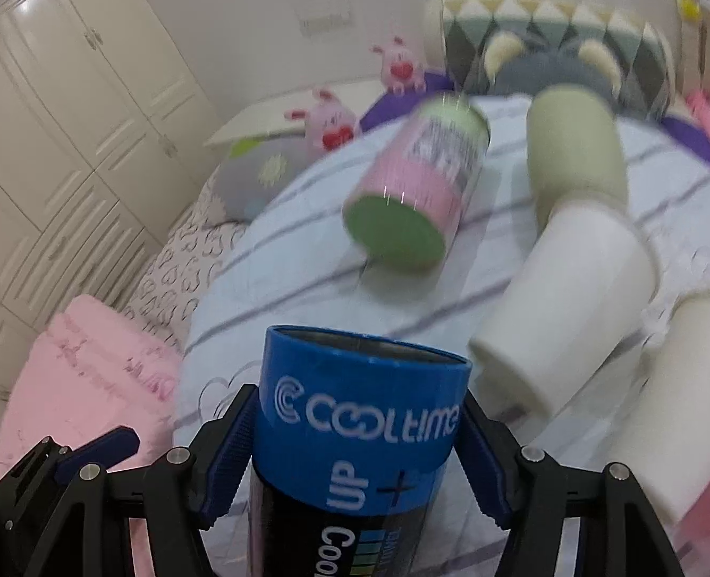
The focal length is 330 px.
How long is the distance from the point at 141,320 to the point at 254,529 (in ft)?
3.84

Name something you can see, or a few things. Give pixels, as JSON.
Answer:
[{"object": "wardrobe", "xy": [40, 129]}]

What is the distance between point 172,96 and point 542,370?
2.02 meters

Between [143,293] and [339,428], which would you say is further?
[143,293]

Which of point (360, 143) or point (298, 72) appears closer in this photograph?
point (360, 143)

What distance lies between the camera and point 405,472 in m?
0.07

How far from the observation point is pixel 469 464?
0.08 m

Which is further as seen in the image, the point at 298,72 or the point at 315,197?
the point at 298,72

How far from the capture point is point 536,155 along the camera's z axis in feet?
0.59

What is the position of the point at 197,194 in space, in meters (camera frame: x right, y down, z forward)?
(-0.927, -0.567, 1.735)

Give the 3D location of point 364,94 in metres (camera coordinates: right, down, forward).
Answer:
(0.035, -0.715, 1.058)

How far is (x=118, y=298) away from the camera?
4.505 ft

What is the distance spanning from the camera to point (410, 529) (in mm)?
75

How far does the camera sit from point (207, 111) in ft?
5.28

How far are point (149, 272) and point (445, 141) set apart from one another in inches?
53.08

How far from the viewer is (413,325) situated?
7.21 inches

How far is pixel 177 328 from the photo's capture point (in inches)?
35.14

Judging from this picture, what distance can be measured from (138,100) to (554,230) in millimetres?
1901
